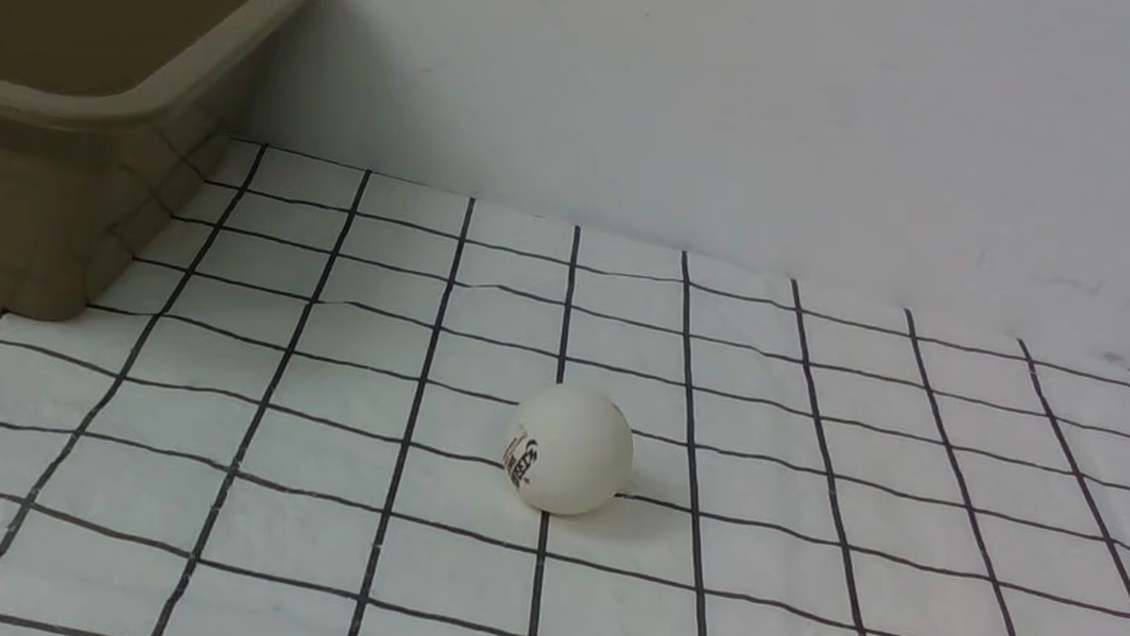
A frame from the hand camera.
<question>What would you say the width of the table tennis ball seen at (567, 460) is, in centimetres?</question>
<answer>3.9 centimetres</answer>
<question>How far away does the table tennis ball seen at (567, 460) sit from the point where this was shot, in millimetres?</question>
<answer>398 millimetres</answer>
